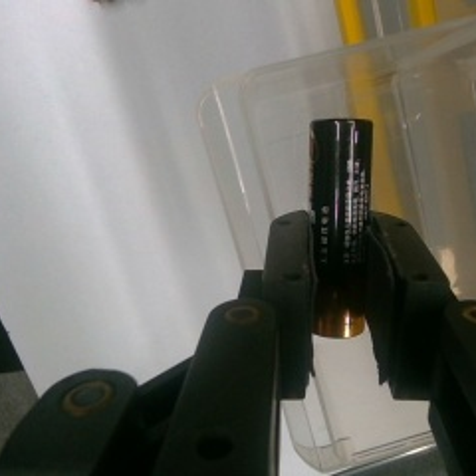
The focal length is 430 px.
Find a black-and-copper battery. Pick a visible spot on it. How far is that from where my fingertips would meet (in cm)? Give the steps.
Where the fingertips would meet: at (336, 262), depth ~ 11.2 cm
Black-and-copper battery: at (340, 135), depth ~ 9.9 cm
Ahead = object depth - fingertip depth = 9.9 - 11.2 = -1.3 cm
Right of the fingertips ~ 0.0 cm
Down from the fingertips ~ -3.0 cm
Distance = sqrt(ahead**2 + right**2 + down**2) = sqrt((-1.3)**2 + 0.0**2 + (-3.0)**2) = 3.3 cm
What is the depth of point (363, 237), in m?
0.108
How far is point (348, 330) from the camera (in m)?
0.110
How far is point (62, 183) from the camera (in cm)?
28.5
